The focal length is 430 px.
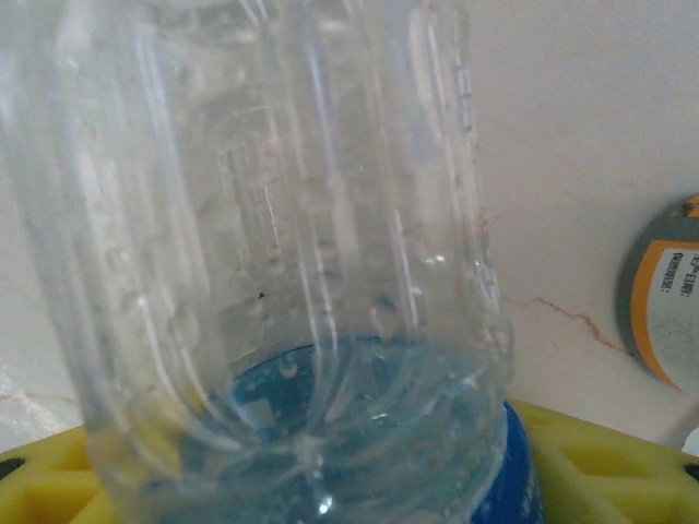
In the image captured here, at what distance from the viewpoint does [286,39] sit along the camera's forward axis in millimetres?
94

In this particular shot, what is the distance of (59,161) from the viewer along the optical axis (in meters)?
0.092

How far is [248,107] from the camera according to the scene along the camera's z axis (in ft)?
0.311

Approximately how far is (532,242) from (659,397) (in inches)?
2.22

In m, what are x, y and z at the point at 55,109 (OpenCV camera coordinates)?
(-0.062, -0.032, 0.090)

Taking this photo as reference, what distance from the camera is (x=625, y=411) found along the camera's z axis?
0.113 meters

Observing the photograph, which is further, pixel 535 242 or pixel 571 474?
pixel 535 242

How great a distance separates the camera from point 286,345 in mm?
100

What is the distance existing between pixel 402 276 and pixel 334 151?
0.110 feet

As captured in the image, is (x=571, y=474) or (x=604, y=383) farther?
(x=604, y=383)

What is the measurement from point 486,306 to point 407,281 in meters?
0.021

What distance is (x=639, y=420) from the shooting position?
113 millimetres

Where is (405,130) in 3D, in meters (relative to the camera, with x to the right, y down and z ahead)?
(0.013, -0.030, 0.099)

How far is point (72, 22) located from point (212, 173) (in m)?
0.041

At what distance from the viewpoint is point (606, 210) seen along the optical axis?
106mm

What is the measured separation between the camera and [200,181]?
0.097 m
